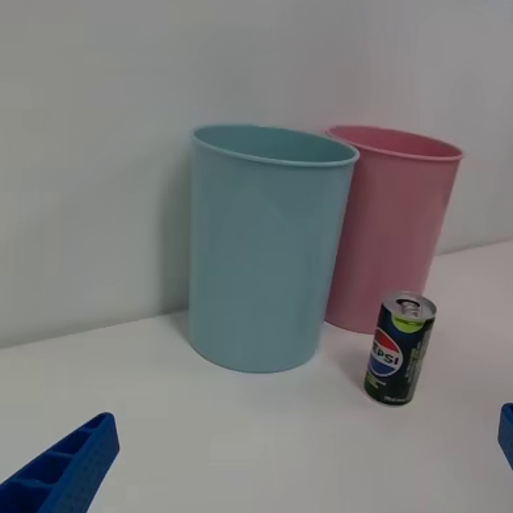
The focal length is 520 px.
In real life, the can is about 4.3 in long.
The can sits 18.5 in from the camera.
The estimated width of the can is 1.9 in.
